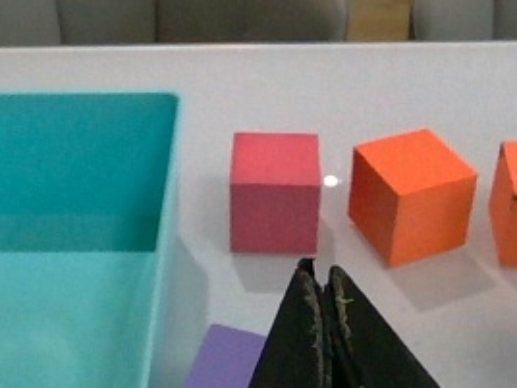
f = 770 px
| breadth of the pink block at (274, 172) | 56 mm |
